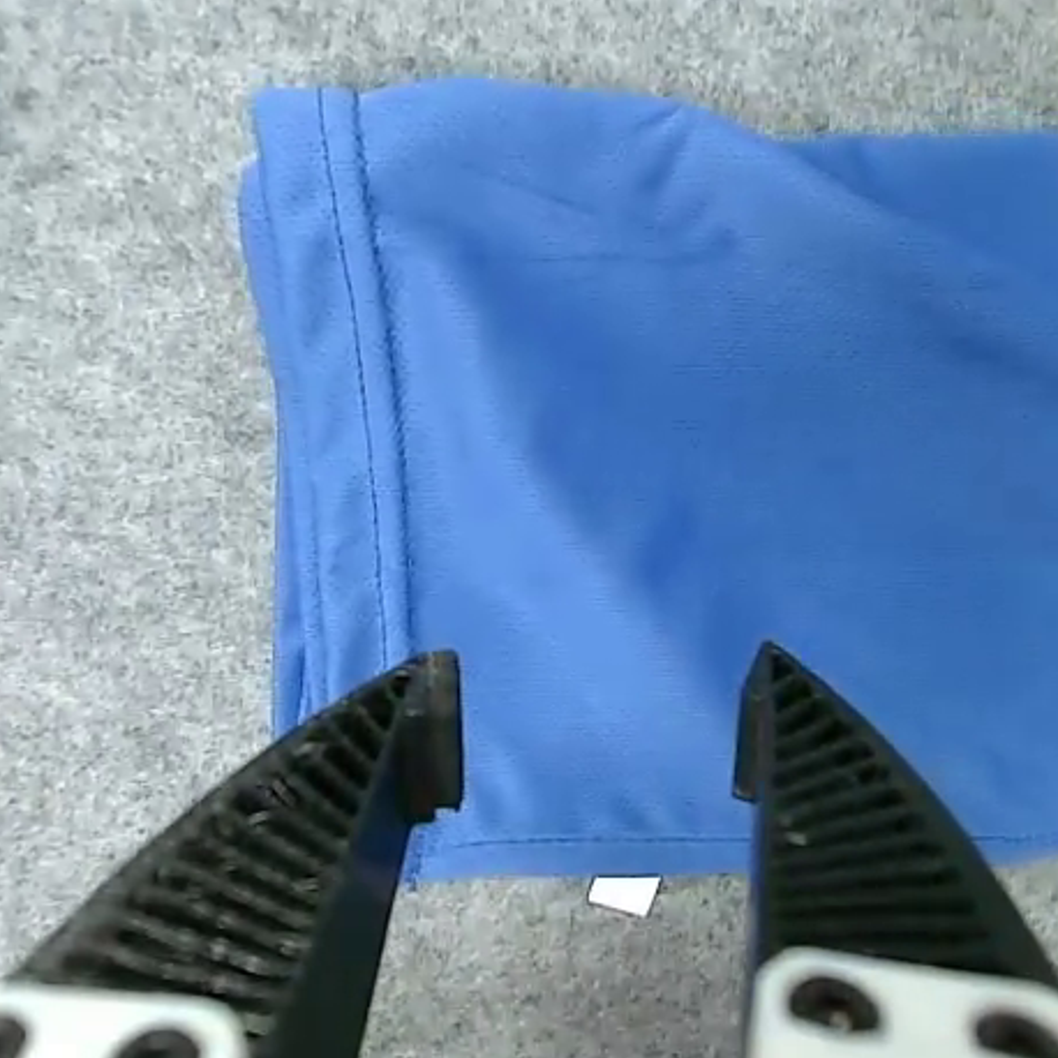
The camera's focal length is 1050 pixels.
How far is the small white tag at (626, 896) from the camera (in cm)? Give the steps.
Actual span ≈ 1.4 cm
Edge pixels: (587, 896), (654, 896)
Span in the image = 654 - 587 = 67 px
Depth = focal length × actual span / span in the image = 1050 × 1.4 / 67 = 21.9 cm
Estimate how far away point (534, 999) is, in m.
0.23
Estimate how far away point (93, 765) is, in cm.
21.2
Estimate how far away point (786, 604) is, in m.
0.22
